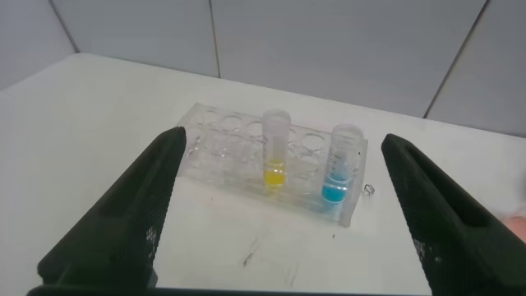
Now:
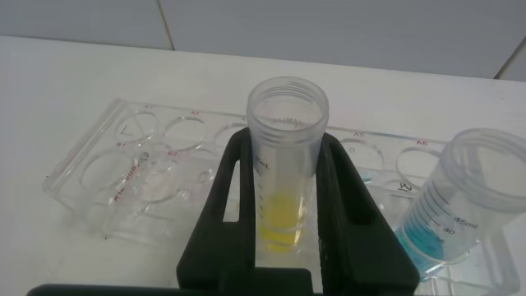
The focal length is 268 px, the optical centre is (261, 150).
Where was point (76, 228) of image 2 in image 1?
hidden
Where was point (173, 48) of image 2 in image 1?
[219, 75]
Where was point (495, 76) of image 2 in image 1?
[423, 116]
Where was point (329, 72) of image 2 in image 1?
[318, 102]
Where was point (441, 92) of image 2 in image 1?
[386, 121]
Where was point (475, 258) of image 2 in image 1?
[376, 206]
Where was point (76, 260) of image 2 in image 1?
hidden
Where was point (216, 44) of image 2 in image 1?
[247, 77]
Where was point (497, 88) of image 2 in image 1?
[422, 122]
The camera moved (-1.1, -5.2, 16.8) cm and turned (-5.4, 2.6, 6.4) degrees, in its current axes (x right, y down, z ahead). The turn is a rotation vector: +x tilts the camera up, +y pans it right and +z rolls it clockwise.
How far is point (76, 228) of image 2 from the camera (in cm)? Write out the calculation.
Match in image 1: hidden, so can't triangulate
Depth by eye: about 20.9 cm
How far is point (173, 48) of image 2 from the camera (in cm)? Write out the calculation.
Match in image 1: (219, 75)
Lens distortion: small
Corrected for the turn = (219, 75) rotated by (5.4, -2.6, -6.4) degrees = (195, 52)
Parallax in x = 195 - 173 = 22 px
Pixels from centre = 195 - 261 = -66 px
Depth = (focal length * move right - pixels from centre * move ahead) / parallax = (268 * (-1.1) - (-66) * 16.8) / 22 = (-294.8 - (-1108.8)) / 22 = 814 / 22 = 37.0 cm
